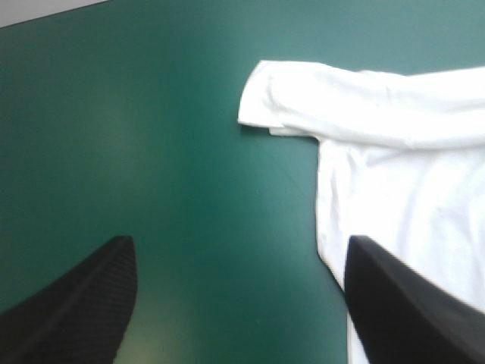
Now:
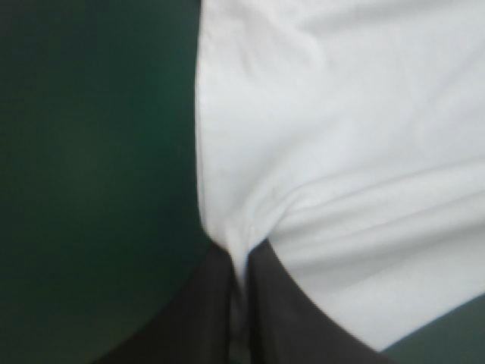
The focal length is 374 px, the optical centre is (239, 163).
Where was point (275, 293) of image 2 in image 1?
on the gripper
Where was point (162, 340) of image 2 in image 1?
on the gripper
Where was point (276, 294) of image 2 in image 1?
on the gripper
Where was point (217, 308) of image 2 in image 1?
on the gripper
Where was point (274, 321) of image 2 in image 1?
on the gripper
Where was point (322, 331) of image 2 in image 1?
on the gripper
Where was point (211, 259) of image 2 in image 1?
on the gripper
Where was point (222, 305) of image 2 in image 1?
on the gripper
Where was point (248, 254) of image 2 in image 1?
on the gripper
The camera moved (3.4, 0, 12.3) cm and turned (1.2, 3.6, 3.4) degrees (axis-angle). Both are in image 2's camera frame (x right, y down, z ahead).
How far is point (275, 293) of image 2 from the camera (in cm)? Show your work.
In image 1: it moves with the camera, so can't triangulate
Estimated depth ≈ 8.3 cm
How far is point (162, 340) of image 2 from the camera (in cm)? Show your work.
In image 1: it moves with the camera, so can't triangulate
Estimated depth ≈ 6.5 cm
